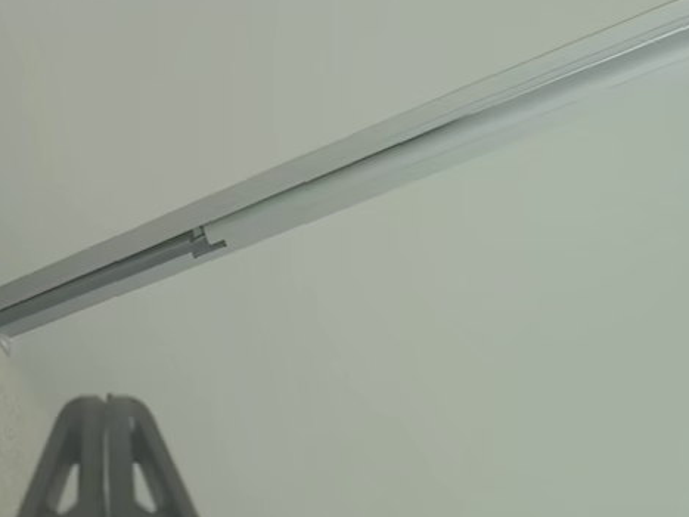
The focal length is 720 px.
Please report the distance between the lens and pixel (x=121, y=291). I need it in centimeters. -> approximately 73.6cm
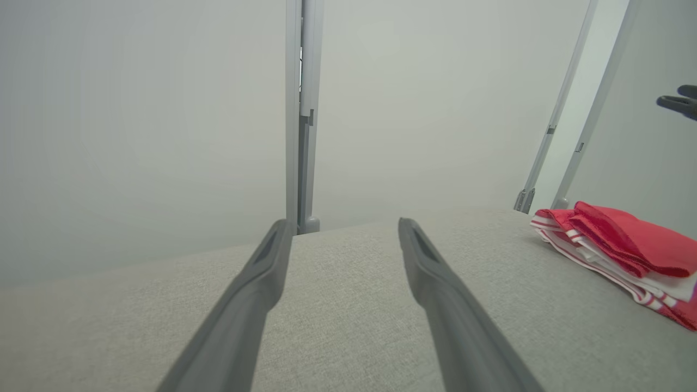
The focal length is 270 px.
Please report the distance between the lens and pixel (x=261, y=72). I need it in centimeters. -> approximately 48.7cm
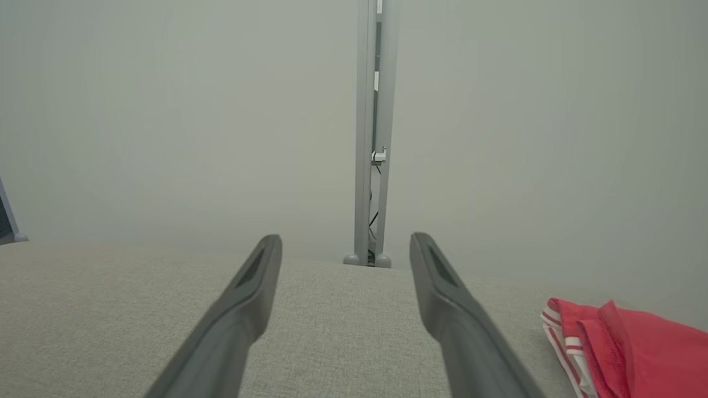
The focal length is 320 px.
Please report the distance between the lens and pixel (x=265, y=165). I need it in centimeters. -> approximately 72.9cm
